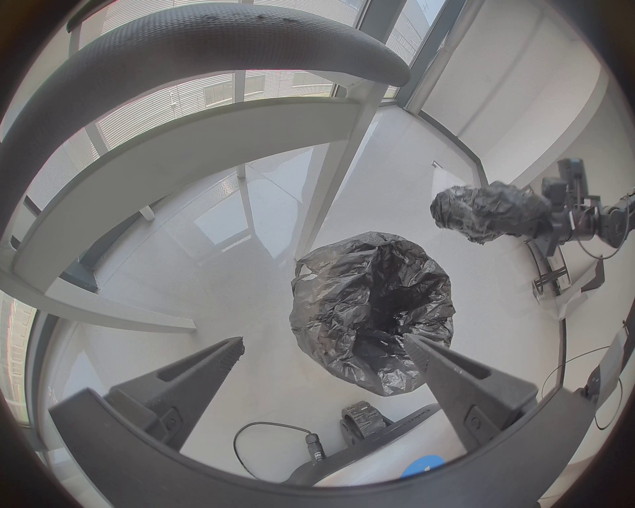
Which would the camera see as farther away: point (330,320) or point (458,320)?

Point (458,320)

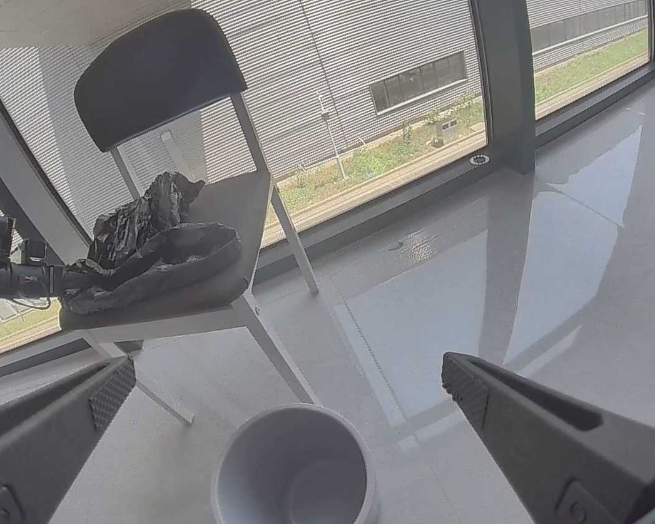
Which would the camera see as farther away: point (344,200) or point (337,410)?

Point (344,200)

